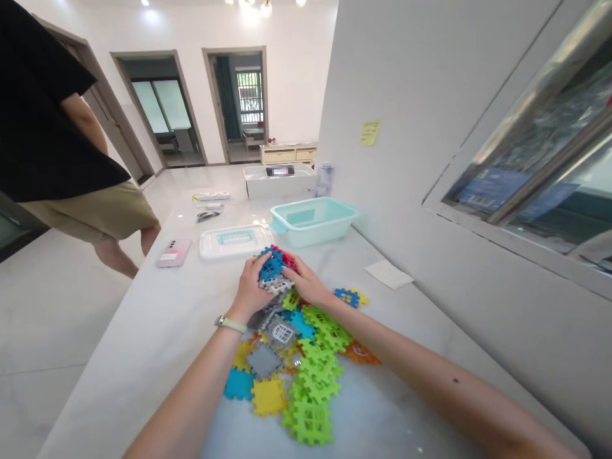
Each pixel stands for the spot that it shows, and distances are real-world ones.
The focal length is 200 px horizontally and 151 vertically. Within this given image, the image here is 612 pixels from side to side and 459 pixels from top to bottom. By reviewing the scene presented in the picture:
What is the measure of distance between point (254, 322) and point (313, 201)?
1.631 feet

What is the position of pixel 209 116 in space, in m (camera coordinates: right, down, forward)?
(-1.624, -2.531, 3.048)

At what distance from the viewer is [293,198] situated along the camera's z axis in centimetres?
107.5

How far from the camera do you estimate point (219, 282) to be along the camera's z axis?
1.578 ft

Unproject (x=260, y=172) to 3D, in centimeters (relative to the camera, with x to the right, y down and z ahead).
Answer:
(-24.2, -40.1, 101.8)

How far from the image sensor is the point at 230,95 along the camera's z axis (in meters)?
5.20

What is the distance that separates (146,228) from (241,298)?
1.02 m

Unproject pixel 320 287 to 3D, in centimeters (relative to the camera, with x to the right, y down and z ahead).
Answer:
(2.3, 14.1, 37.8)

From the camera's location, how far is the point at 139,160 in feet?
9.01

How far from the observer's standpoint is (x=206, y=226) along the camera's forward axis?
2.289ft

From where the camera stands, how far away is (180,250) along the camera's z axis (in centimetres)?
56.2

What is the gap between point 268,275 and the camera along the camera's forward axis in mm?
383

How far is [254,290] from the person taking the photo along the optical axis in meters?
0.36

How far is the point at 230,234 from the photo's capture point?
0.65 metres

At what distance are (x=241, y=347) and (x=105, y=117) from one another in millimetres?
3617

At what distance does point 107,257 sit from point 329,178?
4.232 feet
